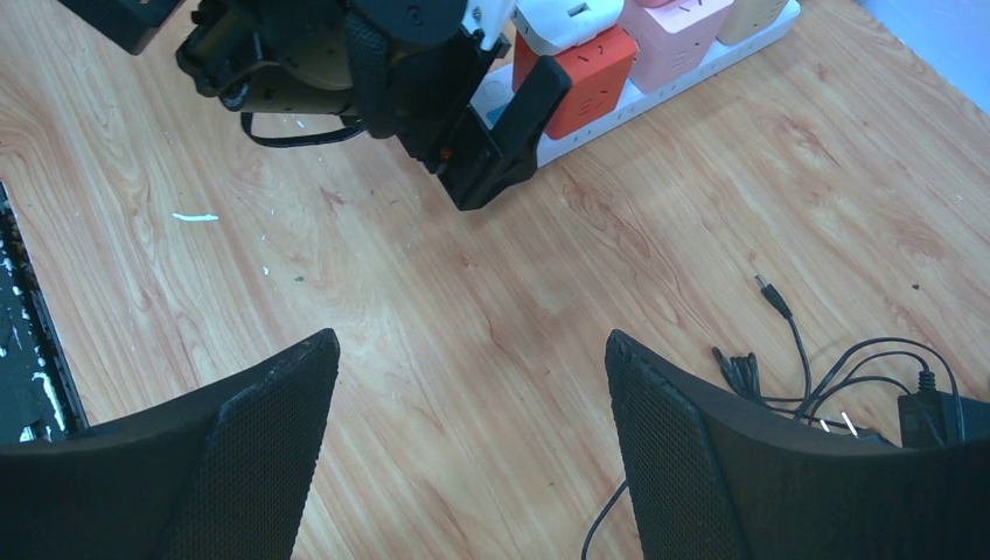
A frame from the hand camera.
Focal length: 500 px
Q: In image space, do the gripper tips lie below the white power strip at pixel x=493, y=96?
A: Yes
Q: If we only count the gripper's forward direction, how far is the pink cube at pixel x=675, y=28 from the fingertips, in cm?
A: 25.4 cm
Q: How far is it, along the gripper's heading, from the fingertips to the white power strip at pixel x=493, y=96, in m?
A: 0.262 m
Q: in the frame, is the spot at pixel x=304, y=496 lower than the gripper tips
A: Yes
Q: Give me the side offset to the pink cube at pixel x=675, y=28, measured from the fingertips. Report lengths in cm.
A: Right: 12.6 cm
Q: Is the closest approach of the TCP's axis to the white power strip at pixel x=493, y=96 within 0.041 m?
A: No
